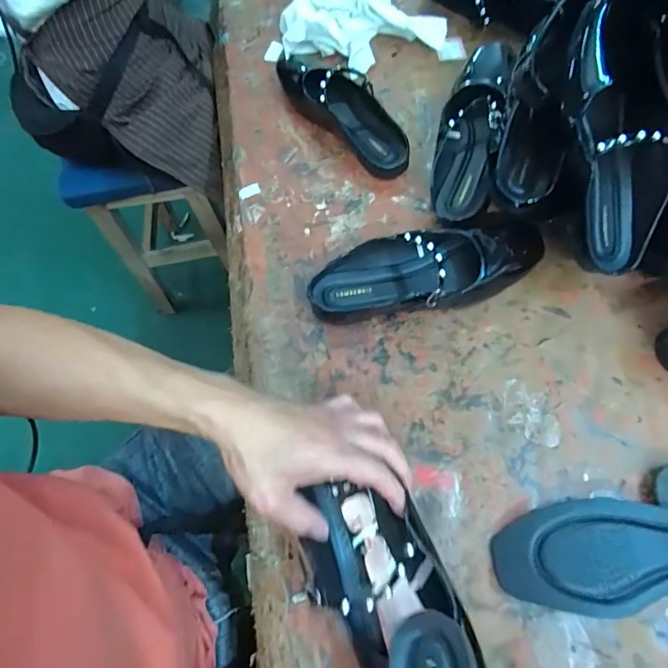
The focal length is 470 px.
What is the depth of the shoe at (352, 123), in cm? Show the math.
Edge pixels: (279, 59), (407, 169)
True span parallel to the image plane ≈ 21.5 cm
Apparent span = √((407 - 279)² + (169 - 59)²) = 169 px
Depth = focal length × true span / apparent span = 470 × 21.5 / 169 = 59.8 cm
